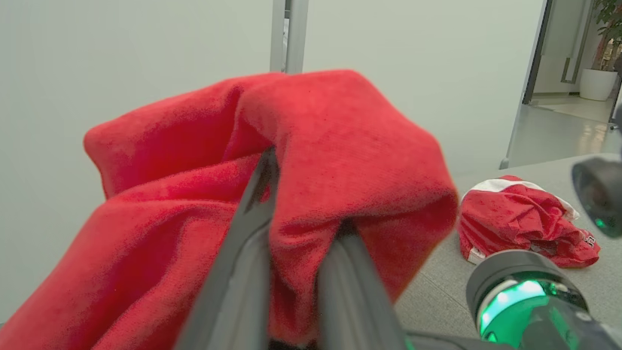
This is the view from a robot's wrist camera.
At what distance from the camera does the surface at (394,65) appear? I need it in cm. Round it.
99 cm

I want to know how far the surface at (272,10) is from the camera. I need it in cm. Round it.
74 cm

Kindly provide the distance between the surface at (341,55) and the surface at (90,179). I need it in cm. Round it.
61 cm

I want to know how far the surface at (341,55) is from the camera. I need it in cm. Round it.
88 cm

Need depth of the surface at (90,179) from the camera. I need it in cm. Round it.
66 cm

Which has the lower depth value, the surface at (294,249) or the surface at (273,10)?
the surface at (294,249)

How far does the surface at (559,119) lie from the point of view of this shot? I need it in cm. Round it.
379 cm

